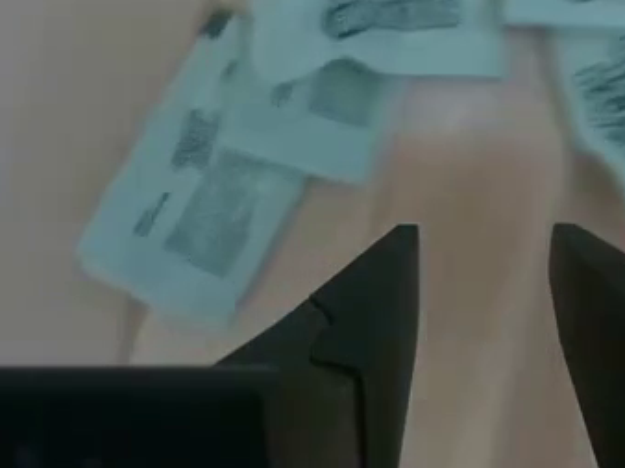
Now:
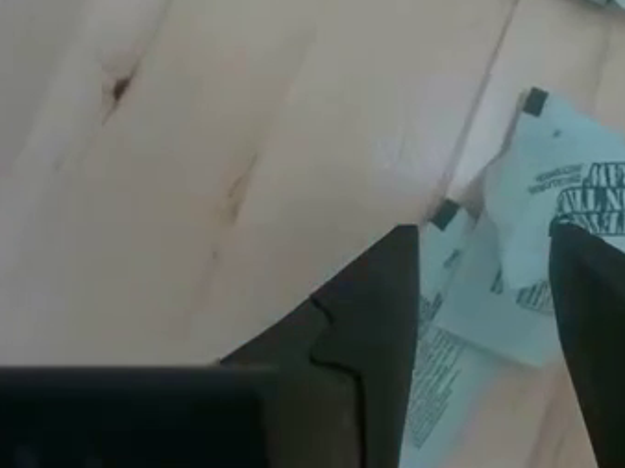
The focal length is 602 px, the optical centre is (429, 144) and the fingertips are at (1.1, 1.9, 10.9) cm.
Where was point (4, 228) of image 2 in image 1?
out of view
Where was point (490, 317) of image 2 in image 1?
[284, 133]
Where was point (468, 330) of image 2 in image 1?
[263, 149]
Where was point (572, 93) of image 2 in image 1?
out of view
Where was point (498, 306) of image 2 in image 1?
[291, 119]
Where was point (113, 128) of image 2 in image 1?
out of view
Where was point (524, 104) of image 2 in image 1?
out of view
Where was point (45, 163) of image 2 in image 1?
out of view
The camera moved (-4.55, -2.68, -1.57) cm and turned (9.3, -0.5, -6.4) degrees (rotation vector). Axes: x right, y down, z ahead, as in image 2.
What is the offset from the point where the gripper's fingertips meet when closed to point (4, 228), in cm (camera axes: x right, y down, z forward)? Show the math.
In image 1: out of view, so can't triangulate
Depth by eye ≈ 12.4 cm
Right of the camera = (x - centre x) · depth / focal length = (4 - 429) · 12.4 / 602 = -8.8 cm
Down from the camera = (y - centre y) · depth / focal length = (228 - 144) · 12.4 / 602 = 1.7 cm
From the fingertips = (right, down, depth) - fingertips = (-8.8, 1.7, 12.4) - (1.1, 1.9, 10.9) = (-9.9, -0.2, 1.5) cm
Between the fingers? no
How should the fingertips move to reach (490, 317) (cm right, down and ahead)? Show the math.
In image 1: (284, 133)
Lens distortion: small
With the camera's turn undone = (284, 133) rotated by (-9.3, 0.5, 6.4) degrees = (285, 215)
Shift in x = 285 - 490 = -205 px
Pixels from centre = 285 - 429 = -144 px
Depth = (focal length · move right - pixels from centre · move ahead) / shift = (602 · (-4.55) - (-144) · (-1.57)) / (-205) = (-2739.1 - 226.08) / (-205) = -2965.18 / (-205) = 14.5 cm
Right of the camera = (x - centre x) · depth / focal length = (490 - 429) · 14.5 / 602 = 1.5 cm
Down from the camera = (y - centre y) · depth / focal length = (317 - 144) · 14.5 / 602 = 4.2 cm
From the fingertips = (right, down, depth) - fingertips = (1.5, 4.2, 14.5) - (1.1, 1.9, 10.9) = (0.4, 2.3, 3.6) cm
Between the fingers? no
